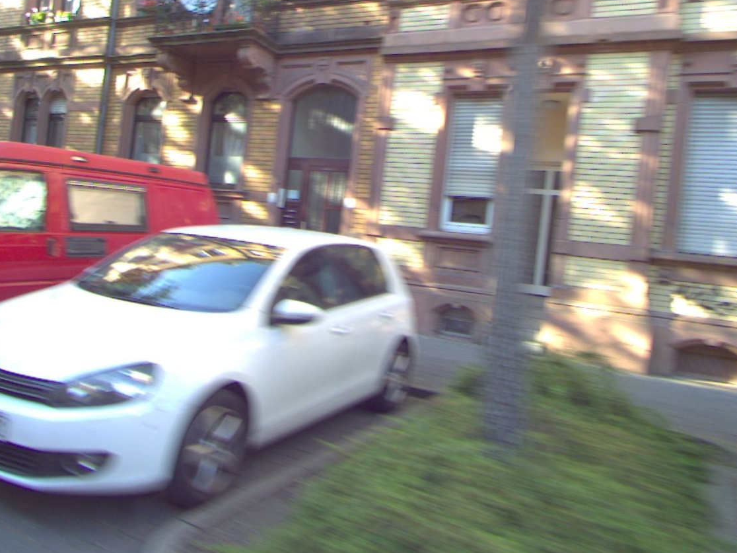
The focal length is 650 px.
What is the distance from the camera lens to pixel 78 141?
549 inches

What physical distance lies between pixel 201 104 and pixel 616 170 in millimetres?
7794

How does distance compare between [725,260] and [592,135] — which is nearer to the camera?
[725,260]

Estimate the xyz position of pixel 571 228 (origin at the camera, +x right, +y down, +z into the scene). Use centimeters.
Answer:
(286, -67, 953)

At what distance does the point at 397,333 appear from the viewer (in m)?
5.60

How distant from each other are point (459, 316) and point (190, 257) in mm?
5815

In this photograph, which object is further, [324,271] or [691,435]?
[691,435]

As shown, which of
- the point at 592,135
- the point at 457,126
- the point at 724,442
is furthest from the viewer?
the point at 457,126

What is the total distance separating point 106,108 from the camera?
542 inches

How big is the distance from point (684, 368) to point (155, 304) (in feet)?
25.4

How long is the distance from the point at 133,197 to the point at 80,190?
0.68 m

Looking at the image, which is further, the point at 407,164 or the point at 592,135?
the point at 407,164

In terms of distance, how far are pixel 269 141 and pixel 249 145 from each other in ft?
1.56

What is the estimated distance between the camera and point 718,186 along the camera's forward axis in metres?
9.13

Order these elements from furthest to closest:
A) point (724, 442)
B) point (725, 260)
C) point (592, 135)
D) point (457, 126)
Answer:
point (457, 126) > point (592, 135) > point (725, 260) > point (724, 442)

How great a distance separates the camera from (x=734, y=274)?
349 inches

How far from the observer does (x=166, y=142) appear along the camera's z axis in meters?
13.0

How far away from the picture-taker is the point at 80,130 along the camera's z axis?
1392cm

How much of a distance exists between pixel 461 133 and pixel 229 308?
741 centimetres

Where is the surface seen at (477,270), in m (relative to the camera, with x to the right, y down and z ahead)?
(1.64, -0.10, 10.13)

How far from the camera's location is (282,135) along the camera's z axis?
11.8 m

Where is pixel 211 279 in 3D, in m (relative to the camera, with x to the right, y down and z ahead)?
(-1.30, 0.02, 5.30)

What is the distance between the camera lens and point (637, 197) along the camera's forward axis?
921 cm
